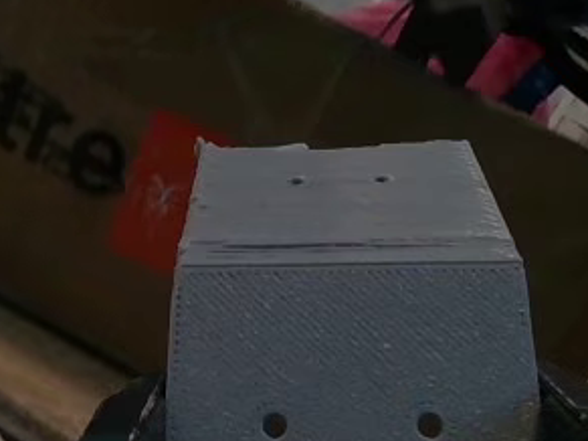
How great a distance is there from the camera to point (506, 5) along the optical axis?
333mm

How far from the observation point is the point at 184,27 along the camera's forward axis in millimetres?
353

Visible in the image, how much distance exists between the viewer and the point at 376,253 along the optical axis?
0.099 metres

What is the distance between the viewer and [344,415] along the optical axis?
0.093m

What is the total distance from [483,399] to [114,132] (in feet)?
0.979

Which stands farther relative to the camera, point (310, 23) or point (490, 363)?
point (310, 23)

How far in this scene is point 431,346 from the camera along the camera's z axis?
0.094 m

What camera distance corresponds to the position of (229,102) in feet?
1.166

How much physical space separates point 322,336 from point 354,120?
0.260m

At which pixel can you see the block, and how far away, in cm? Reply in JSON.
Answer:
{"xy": [346, 429], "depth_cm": 9.2}

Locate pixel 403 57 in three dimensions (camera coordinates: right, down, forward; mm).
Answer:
(44, -66, 342)

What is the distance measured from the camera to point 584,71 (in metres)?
0.354

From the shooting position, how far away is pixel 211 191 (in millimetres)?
120

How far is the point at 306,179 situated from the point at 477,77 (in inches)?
9.48

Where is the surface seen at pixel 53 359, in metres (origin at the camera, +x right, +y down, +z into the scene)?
(-0.112, 0.065, 0.373)

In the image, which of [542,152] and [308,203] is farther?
[542,152]

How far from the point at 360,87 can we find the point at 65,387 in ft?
0.599
